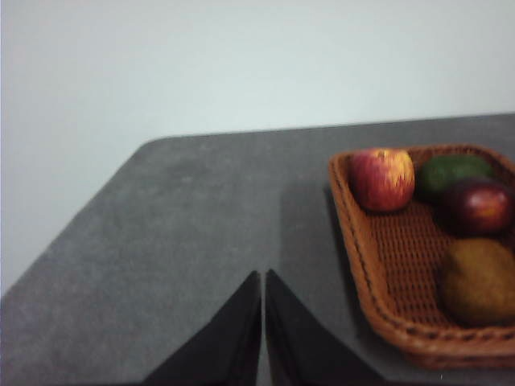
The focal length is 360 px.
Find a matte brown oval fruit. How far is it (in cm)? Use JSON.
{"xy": [476, 281], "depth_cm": 25.9}
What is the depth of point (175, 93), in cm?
71.5
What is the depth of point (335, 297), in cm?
32.9
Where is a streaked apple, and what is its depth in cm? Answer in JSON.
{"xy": [382, 178], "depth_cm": 38.7}
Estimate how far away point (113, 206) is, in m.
0.516
